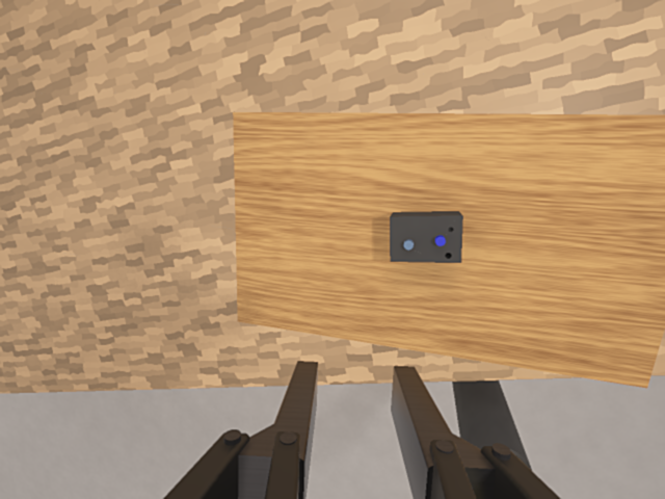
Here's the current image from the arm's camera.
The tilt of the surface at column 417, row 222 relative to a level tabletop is 0 degrees.
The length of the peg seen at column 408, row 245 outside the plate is 0.4 in.
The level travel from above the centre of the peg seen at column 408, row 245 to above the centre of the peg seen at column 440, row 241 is 1.4 in.
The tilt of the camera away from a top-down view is 19 degrees.
